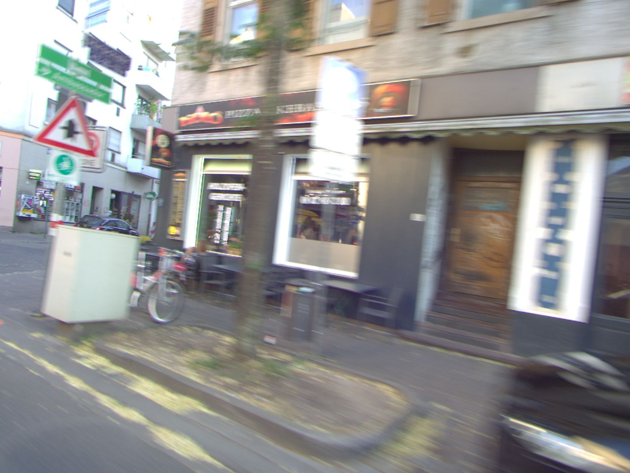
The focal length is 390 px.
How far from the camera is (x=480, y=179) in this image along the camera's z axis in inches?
280

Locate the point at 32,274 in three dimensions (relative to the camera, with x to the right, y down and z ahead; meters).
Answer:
(-6.67, 0.87, 9.25)

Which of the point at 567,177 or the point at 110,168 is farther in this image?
the point at 110,168

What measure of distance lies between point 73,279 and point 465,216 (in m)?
6.27

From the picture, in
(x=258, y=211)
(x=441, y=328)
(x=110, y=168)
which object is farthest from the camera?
(x=110, y=168)

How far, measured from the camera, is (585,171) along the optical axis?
538 cm

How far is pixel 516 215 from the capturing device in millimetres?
6779

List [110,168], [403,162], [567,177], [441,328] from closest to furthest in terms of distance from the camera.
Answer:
1. [567,177]
2. [441,328]
3. [403,162]
4. [110,168]

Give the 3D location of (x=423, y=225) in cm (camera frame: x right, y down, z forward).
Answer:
(182, -17, 648)

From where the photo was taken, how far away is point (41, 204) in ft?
71.1

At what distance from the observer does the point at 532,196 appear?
18.8ft

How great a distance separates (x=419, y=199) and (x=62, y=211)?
2179cm

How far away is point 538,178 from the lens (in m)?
5.70

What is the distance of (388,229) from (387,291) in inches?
40.9

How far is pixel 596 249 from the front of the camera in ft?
18.1

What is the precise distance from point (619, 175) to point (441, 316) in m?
4.72

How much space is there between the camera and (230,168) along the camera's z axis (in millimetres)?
9470

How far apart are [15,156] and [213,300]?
17.0m

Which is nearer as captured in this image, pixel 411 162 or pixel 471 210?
pixel 411 162

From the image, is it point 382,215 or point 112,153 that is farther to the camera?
point 112,153

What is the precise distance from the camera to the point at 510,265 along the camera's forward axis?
22.2 feet

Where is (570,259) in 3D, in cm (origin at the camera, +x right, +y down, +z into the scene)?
(361, 32, 542)

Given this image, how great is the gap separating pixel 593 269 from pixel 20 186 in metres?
22.7
